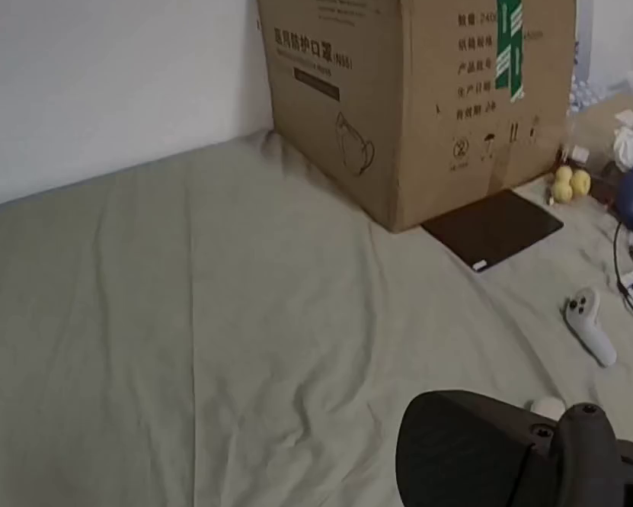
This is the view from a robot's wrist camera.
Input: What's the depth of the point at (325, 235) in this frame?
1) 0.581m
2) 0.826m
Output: 2
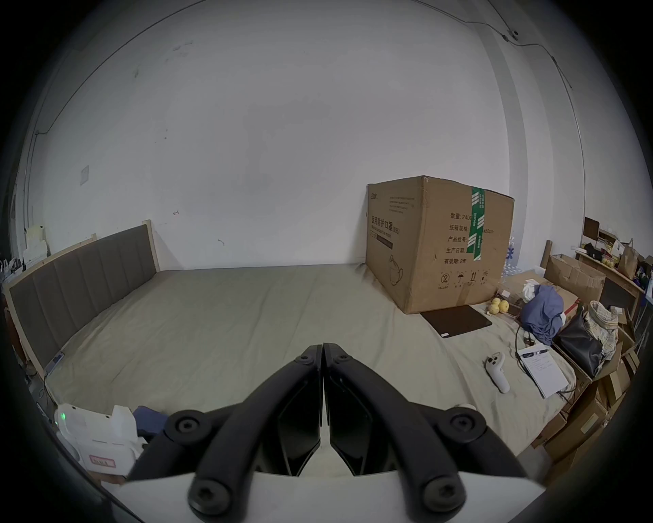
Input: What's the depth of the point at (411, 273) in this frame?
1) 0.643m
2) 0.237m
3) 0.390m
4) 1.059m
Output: 1
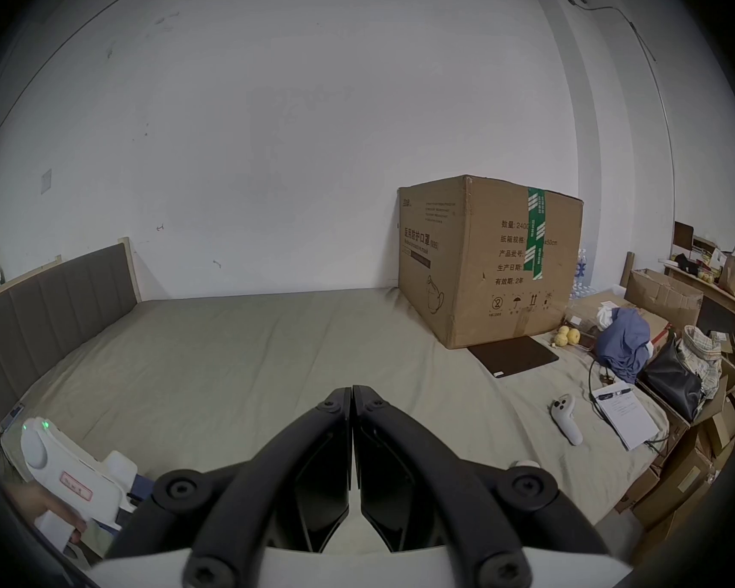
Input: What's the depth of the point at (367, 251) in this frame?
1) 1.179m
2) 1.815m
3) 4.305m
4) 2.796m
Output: 1
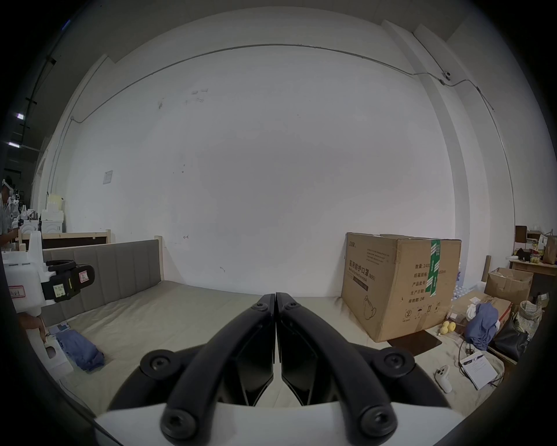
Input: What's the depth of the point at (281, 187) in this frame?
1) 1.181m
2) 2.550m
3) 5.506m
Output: 1
